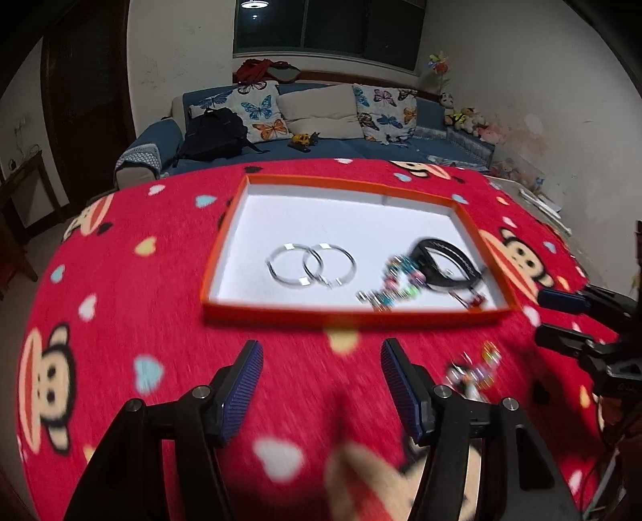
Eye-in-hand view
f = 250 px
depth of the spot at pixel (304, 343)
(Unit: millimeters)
about 188 millimeters

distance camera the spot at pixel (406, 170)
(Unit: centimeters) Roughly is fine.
about 43 centimeters

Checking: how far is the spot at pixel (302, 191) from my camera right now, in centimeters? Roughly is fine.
about 30 centimeters

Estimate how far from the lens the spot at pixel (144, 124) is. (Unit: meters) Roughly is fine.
about 1.20 meters

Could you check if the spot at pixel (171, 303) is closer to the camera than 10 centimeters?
no

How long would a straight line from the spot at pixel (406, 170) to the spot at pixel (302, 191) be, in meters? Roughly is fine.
about 0.25 meters

